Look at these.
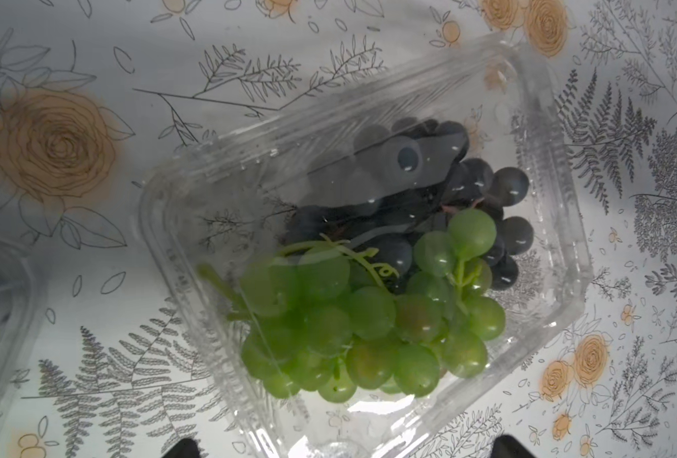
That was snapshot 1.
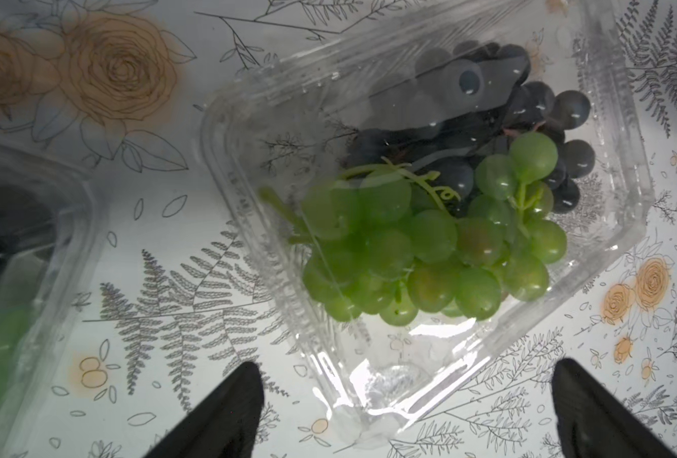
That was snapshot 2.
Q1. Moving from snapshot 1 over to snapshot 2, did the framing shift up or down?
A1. Down.

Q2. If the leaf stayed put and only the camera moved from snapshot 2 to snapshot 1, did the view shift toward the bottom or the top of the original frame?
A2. The top.

